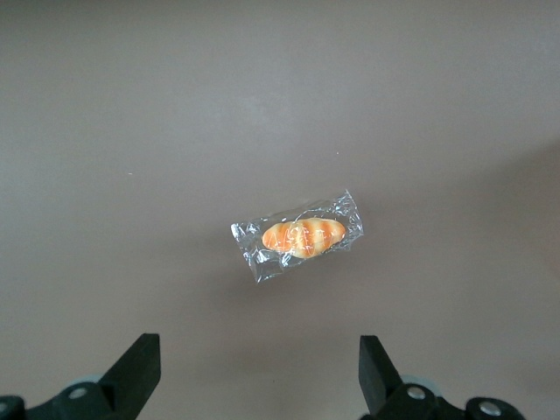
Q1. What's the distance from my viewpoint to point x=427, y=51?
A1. 52.9 cm.

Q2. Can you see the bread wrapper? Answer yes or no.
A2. Yes.

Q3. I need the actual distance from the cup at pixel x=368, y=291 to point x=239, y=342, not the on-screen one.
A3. I don't see any cup in this image.

